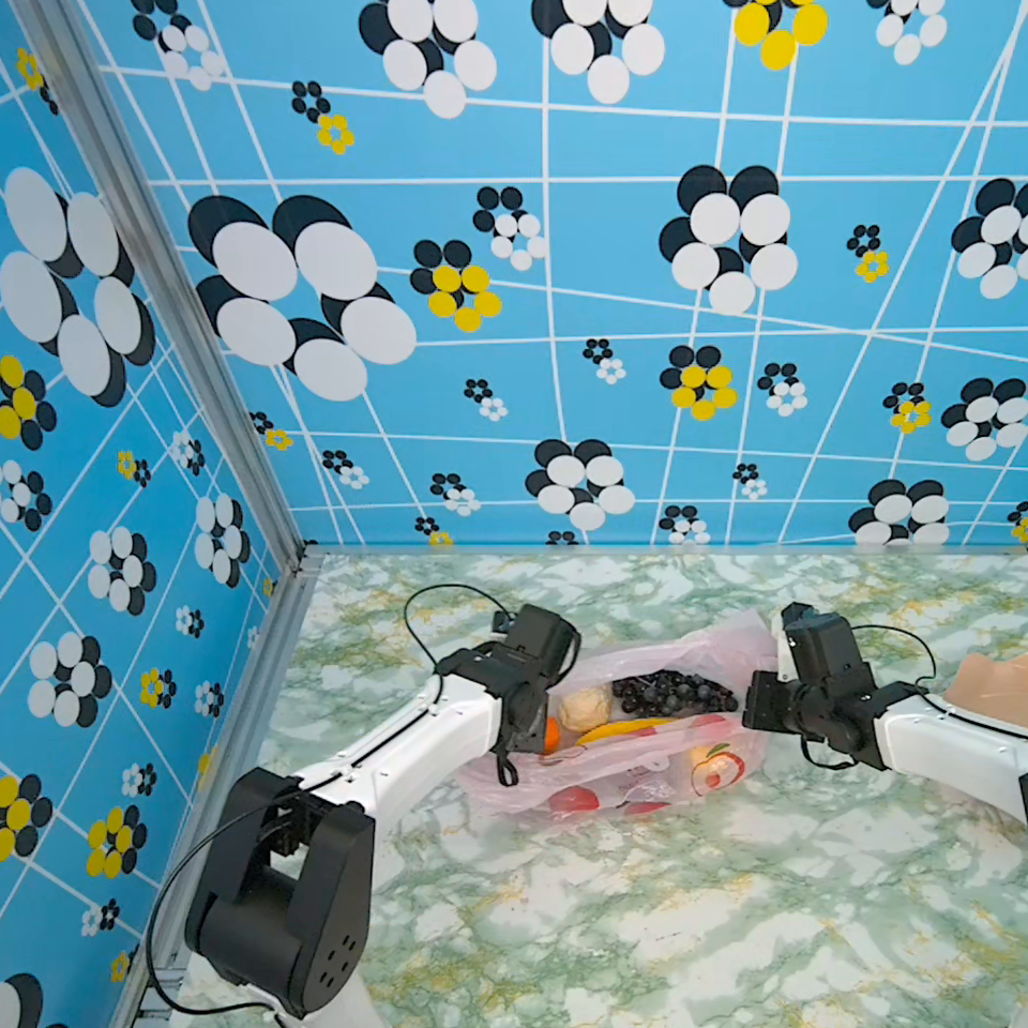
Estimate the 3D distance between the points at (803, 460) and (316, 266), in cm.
69.0
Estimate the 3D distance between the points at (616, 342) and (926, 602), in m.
0.585
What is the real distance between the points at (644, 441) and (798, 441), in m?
0.218
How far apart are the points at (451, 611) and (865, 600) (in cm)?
61.0
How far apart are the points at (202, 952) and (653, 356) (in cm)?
82.1
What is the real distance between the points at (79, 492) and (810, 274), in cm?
83.2
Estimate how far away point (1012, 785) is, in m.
0.558
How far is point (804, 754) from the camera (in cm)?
84.5
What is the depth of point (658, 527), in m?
1.251
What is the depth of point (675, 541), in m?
1.259
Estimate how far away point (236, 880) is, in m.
0.472
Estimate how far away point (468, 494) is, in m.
1.194
